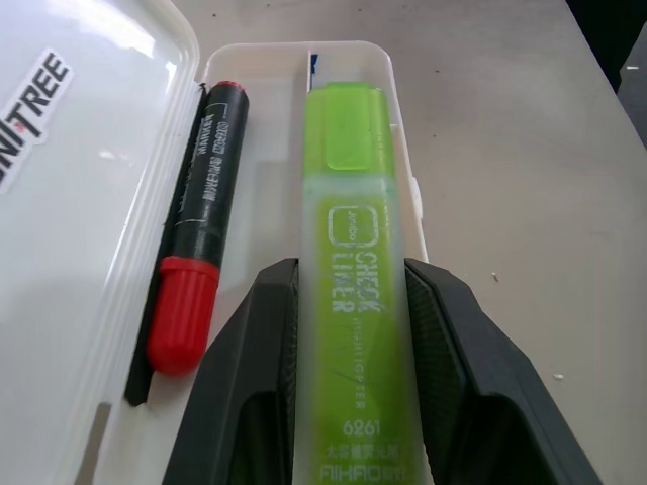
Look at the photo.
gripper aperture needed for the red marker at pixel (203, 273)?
About 1.6 cm.
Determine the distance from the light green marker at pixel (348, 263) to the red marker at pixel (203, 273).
About 5.6 cm.
